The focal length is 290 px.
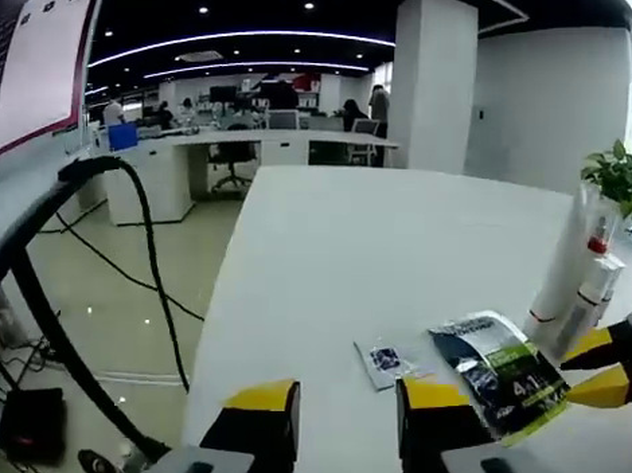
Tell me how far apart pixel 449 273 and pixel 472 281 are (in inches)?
1.41

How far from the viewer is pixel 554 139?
189.8cm

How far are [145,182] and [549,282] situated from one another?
8.612ft

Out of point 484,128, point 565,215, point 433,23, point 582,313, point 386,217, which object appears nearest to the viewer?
point 582,313

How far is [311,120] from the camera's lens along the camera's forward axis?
3.217m

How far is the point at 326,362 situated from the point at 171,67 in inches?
244.86

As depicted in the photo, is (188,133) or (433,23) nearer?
(433,23)

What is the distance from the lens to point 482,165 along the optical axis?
3.008 m

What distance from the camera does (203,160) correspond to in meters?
2.838

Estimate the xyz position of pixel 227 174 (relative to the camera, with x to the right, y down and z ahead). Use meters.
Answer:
(-1.138, -0.805, 3.476)

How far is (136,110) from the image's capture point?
15.347 ft

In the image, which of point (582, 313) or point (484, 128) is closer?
point (582, 313)

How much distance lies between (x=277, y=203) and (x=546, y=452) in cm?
61.3

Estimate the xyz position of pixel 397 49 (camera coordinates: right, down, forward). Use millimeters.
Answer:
(855, -2136, 2602)

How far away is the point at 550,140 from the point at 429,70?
1389mm

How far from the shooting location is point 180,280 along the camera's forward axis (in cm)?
157.3

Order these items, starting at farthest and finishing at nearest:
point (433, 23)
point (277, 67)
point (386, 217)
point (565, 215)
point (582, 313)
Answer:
point (277, 67) > point (433, 23) > point (565, 215) > point (386, 217) > point (582, 313)

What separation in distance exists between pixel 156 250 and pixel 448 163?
2.788m

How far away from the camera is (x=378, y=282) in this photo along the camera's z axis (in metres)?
0.346

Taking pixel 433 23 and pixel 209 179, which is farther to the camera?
pixel 209 179

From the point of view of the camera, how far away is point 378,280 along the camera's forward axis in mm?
351

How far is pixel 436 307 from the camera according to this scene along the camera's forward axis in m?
0.301

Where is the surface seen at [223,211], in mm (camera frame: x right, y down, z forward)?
(-884, -242, 2618)
